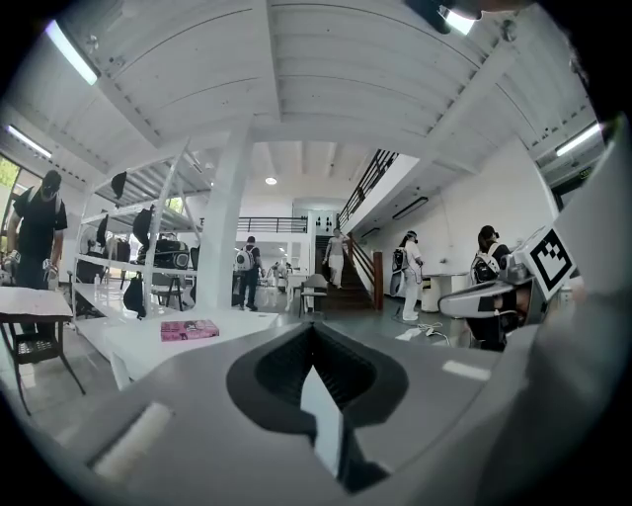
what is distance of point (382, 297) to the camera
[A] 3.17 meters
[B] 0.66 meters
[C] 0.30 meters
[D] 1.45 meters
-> [A]
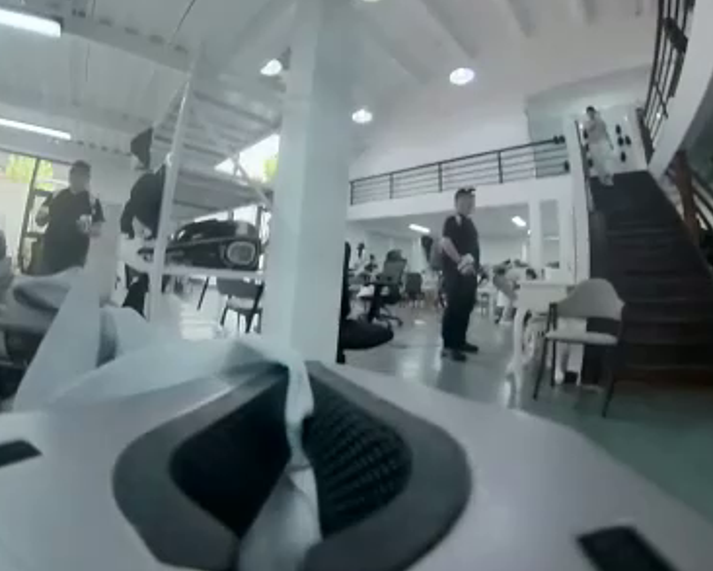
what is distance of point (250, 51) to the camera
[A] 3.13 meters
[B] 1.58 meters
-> [B]
